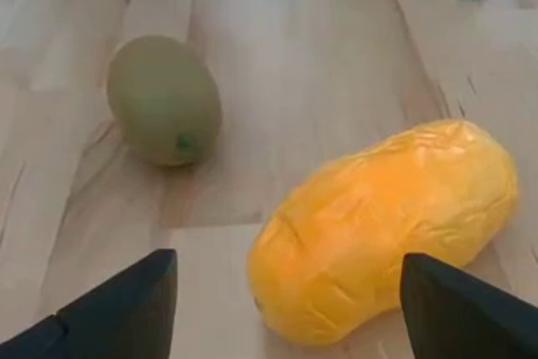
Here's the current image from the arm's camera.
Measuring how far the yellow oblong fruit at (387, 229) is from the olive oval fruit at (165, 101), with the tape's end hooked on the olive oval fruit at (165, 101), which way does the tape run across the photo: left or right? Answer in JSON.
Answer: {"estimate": "right"}
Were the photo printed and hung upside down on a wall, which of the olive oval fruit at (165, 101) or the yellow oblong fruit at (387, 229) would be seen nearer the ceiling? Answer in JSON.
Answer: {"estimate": "the yellow oblong fruit"}
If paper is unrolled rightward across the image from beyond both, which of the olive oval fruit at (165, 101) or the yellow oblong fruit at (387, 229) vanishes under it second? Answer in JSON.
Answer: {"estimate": "the yellow oblong fruit"}
